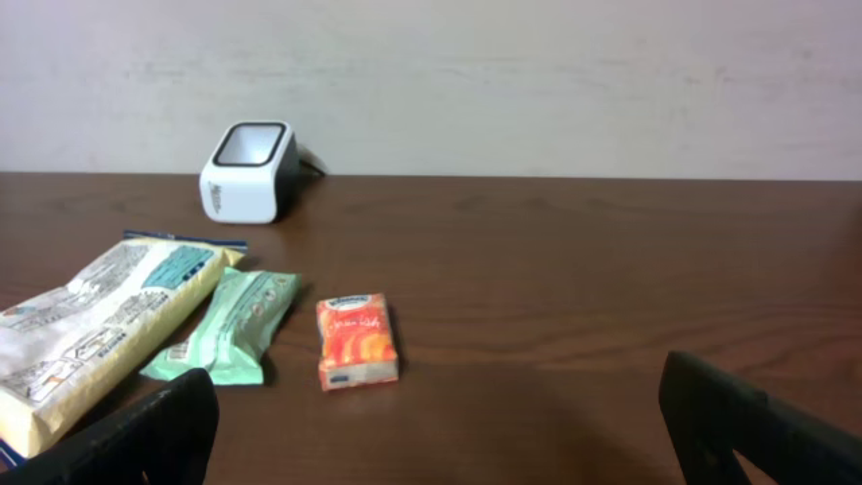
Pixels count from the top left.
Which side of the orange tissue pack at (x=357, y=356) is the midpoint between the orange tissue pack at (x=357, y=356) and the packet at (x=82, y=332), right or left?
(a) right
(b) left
b
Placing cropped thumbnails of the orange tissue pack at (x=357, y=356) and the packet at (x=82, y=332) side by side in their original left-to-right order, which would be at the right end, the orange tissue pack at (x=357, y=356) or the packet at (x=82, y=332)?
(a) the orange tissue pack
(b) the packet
a
